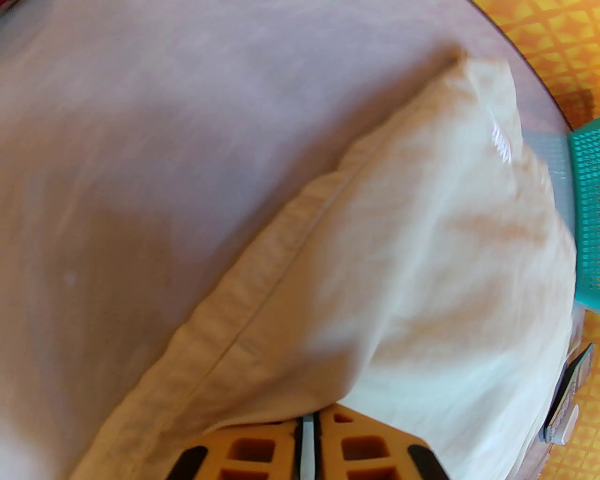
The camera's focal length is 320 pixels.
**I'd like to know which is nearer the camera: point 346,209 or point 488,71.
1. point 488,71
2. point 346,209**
2.

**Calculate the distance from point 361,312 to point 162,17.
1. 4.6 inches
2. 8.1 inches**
1.

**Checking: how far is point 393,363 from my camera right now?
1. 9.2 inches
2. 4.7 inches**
2.

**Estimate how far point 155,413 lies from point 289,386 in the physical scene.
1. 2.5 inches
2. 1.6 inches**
2.

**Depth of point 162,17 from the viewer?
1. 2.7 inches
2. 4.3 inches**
1.

